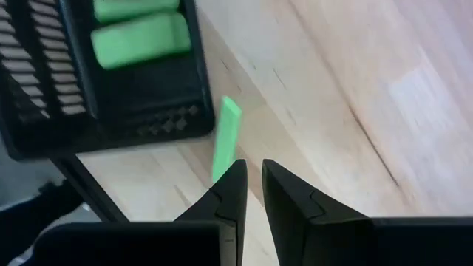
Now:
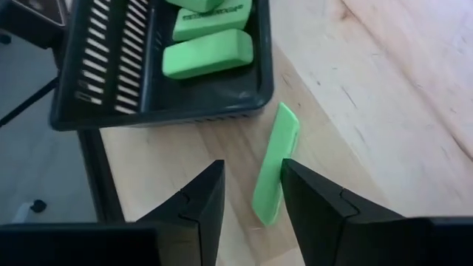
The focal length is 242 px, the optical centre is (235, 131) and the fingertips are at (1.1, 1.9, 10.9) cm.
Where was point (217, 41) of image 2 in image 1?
[150, 31]
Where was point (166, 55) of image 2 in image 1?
[95, 41]
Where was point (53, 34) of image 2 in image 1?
out of view
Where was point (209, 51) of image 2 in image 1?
[144, 42]
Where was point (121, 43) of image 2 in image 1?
[37, 34]
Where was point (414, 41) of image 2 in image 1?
[331, 24]
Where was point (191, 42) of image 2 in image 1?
[121, 29]
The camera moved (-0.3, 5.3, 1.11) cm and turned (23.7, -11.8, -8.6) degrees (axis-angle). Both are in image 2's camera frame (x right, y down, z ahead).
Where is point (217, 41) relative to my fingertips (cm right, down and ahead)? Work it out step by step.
Same point in image 1: (150, 31)
Lens distortion: small
Corrected for the turn = (150, 31) rotated by (-23.7, 11.8, 8.6) degrees = (215, 132)
Parallax in y = 132 - 41 = 91 px
Pixels from centre = 132 - 131 = 1 px
Depth = (focal length × move down - pixels from centre × move ahead) / parallax = (242 × 5.3 - 1 × 1.11) / 91 = (1282.6 - 1.11) / 91 = 1281.49 / 91 = 14.1 cm
Right of the camera = (x - centre x) × depth / focal length = (217 - 235) × 14.1 / 242 = -1.0 cm
Down from the camera = (y - centre y) × depth / focal length = (41 - 131) × 14.1 / 242 = -5.2 cm
Offset = (right, down, depth) - fingertips = (-1.0, -5.2, 14.1) - (1.1, 1.9, 10.9) = (-2.1, -7.1, 3.2) cm
Is that point where the fingertips would close? no
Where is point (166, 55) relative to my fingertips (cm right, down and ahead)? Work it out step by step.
Same point in image 1: (95, 41)
Lens distortion: small
Corrected for the turn = (95, 41) rotated by (-23.7, 11.8, 8.6) degrees = (168, 134)
Parallax in y = 134 - 55 = 79 px
Pixels from centre = 134 - 131 = 3 px
Depth = (focal length × move down - pixels from centre × move ahead) / parallax = (242 × 5.3 - 3 × 1.11) / 79 = (1282.6 - 3.33) / 79 = 1279.27 / 79 = 16.2 cm
Right of the camera = (x - centre x) × depth / focal length = (166 - 235) × 16.2 / 242 = -4.6 cm
Down from the camera = (y - centre y) × depth / focal length = (55 - 131) × 16.2 / 242 = -5.1 cm
Offset = (right, down, depth) - fingertips = (-4.6, -5.1, 16.2) - (1.1, 1.9, 10.9) = (-5.7, -7.0, 5.3) cm
Is that point where the fingertips would close? no
